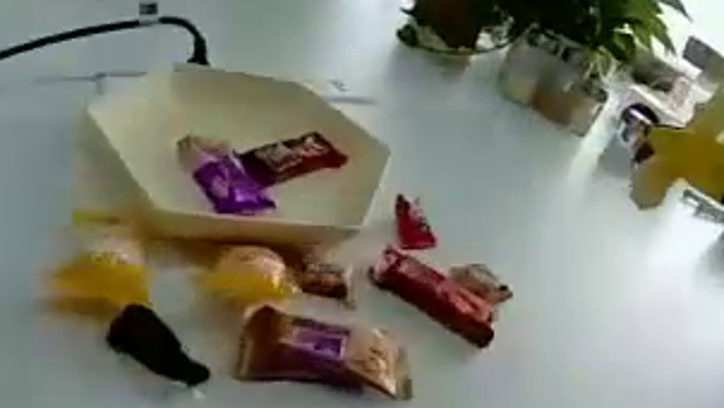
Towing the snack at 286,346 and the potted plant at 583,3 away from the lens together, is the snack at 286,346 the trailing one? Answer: yes
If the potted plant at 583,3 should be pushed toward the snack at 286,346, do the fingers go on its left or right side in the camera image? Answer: right
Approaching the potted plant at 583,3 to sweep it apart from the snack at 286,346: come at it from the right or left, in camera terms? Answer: left
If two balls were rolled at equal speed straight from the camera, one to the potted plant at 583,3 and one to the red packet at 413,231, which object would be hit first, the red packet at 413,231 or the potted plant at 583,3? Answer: the red packet
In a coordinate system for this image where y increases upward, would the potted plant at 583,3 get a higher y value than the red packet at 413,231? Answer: yes
